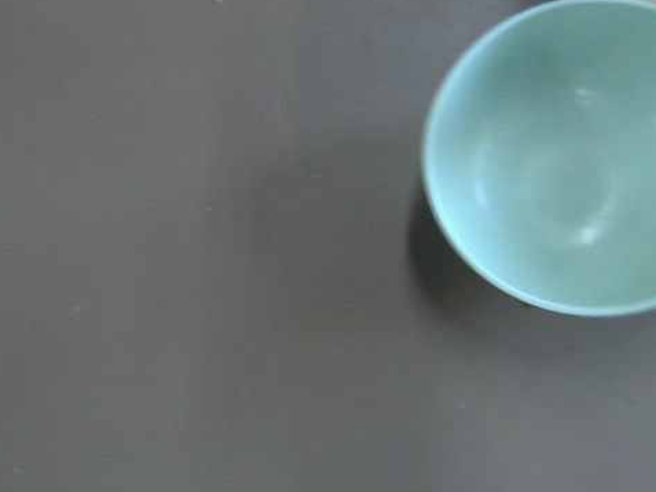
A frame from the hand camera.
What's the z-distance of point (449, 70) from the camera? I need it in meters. 0.334
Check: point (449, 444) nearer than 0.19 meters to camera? No.
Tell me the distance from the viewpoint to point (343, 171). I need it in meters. 0.335
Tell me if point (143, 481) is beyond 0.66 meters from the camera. No.
